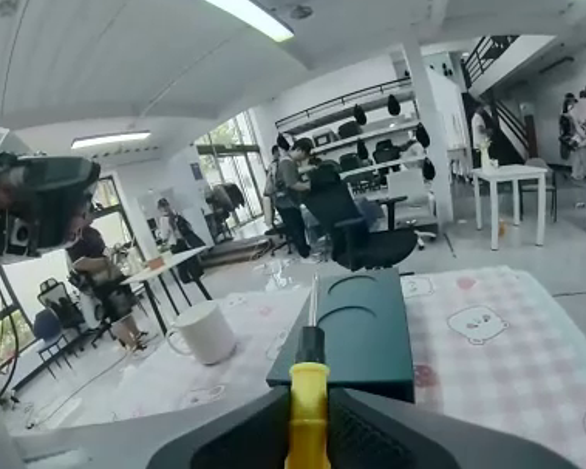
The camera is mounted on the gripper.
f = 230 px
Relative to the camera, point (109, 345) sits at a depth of 2.54 m.
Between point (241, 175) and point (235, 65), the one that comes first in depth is point (235, 65).
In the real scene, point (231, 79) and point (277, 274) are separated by 2.94 m, point to point.
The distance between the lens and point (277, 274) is 3.09 m.
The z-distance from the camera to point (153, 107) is 3.03 m.
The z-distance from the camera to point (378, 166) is 2.86 m.
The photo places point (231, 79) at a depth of 3.22 m.
